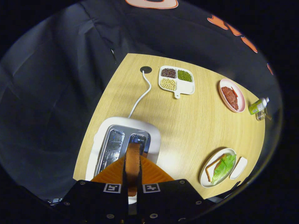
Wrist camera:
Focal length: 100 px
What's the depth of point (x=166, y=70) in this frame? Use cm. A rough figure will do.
43 cm
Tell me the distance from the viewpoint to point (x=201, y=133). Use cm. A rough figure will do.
34 cm
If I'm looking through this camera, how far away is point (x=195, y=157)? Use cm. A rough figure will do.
30 cm
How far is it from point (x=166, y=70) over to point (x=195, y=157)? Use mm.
423 mm
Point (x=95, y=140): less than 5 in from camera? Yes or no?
No
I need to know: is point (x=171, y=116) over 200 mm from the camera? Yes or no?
Yes
